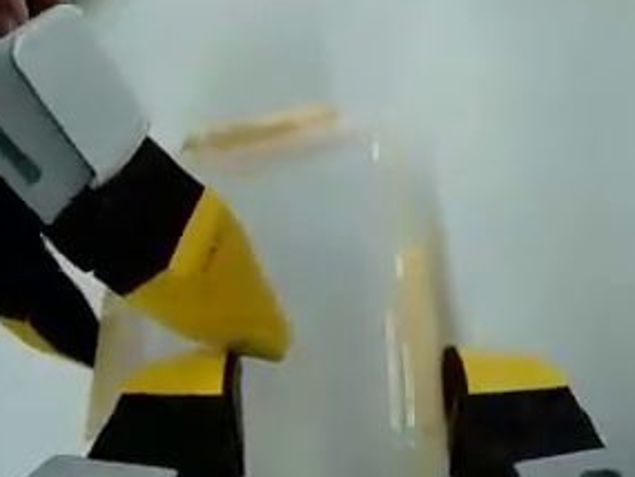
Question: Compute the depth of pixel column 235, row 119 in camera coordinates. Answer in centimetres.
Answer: 28.3 centimeters.

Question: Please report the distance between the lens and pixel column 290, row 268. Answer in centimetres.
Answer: 22.7 centimeters.

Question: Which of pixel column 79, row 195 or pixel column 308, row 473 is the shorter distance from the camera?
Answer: Pixel column 79, row 195.

